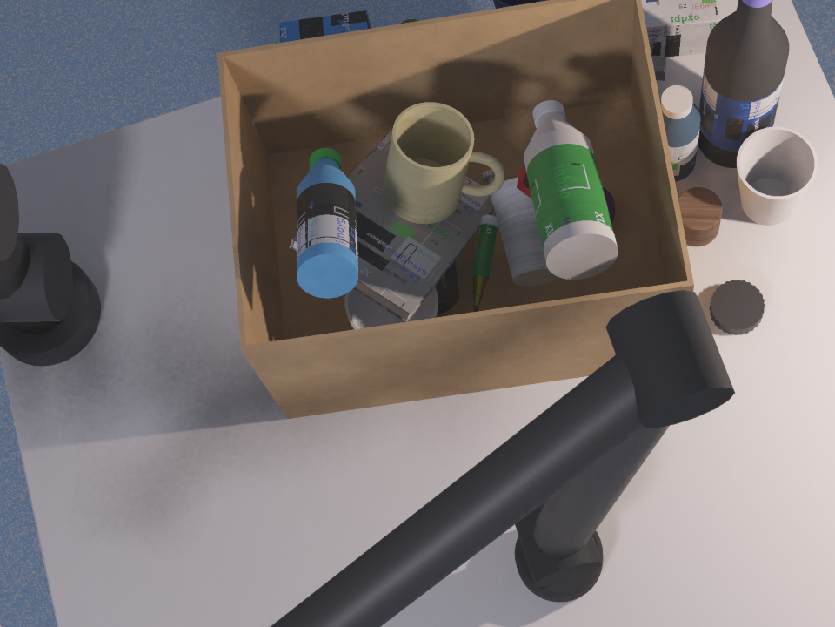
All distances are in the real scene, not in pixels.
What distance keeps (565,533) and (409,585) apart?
0.924ft

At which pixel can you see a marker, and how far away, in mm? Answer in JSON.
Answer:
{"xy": [484, 257], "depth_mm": 1545}

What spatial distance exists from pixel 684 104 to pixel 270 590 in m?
0.617

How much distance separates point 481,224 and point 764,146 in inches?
11.57

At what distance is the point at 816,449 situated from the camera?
60.99 inches

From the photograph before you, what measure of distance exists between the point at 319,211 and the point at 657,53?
0.462 m

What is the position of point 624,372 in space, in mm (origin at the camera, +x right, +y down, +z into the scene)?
(133, 38, 1028)

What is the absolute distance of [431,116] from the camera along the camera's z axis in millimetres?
1520

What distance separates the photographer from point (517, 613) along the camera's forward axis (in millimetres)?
1529

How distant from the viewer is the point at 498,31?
1.530 m

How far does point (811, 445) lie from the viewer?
1551 mm

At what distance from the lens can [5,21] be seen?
2.646m

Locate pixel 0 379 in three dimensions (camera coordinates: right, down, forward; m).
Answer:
(-0.633, 0.100, 2.433)

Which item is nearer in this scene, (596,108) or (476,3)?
(596,108)

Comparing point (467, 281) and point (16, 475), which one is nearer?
point (467, 281)

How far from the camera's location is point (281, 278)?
65.69 inches

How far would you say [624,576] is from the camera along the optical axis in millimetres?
1529

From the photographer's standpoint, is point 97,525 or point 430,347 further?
point 97,525
